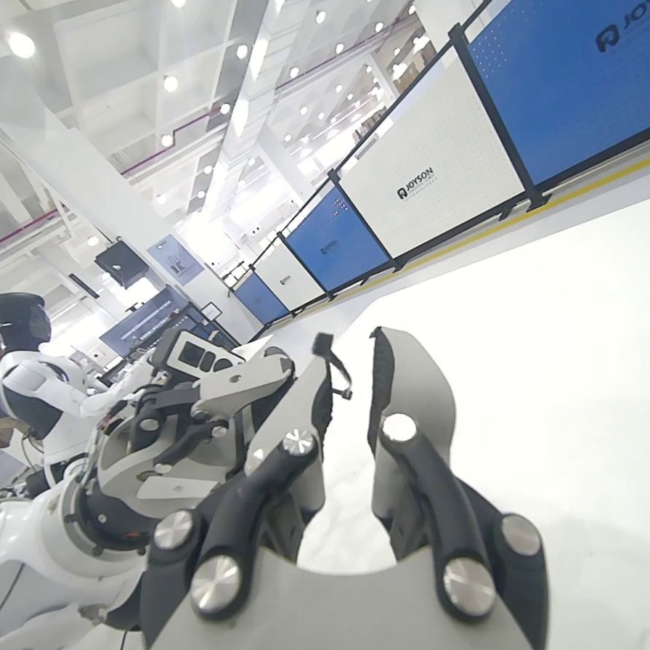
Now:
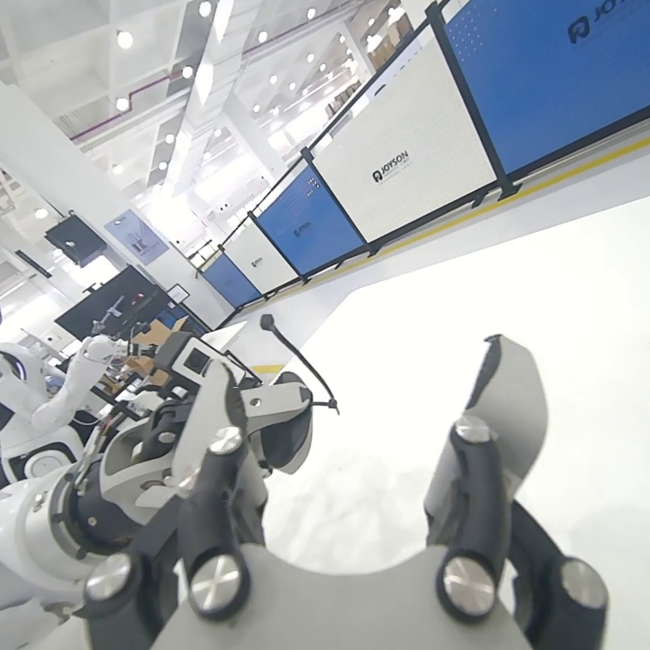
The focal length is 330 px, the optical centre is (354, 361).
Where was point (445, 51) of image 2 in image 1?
[469, 70]
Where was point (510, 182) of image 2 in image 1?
[539, 193]
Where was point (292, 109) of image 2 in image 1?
[321, 136]
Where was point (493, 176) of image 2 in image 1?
[521, 188]
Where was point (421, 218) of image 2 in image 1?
[447, 232]
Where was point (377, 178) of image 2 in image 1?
[402, 195]
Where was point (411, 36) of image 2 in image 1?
[435, 59]
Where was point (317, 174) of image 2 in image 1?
[343, 194]
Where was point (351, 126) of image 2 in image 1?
[377, 147]
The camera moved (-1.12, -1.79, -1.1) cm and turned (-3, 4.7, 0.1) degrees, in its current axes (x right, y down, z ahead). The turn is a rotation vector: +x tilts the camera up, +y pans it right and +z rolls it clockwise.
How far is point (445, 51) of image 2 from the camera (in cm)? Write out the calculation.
Match in image 1: (469, 70)
Lens distortion: small
Without the rotation = (469, 70) rotated by (3, -4.7, -0.1) degrees = (444, 46)
Shift in y = 46 − 51 = -5 px, too small to triangulate
Estimated depth ≈ 180.8 cm
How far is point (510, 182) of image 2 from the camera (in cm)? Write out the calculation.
Match in image 1: (539, 193)
Lens distortion: small
Without the rotation = (539, 193) rotated by (3, -4.7, -0.1) degrees = (509, 178)
Shift in y = 178 − 182 = -4 px, too small to triangulate
Estimated depth ≈ 211.8 cm
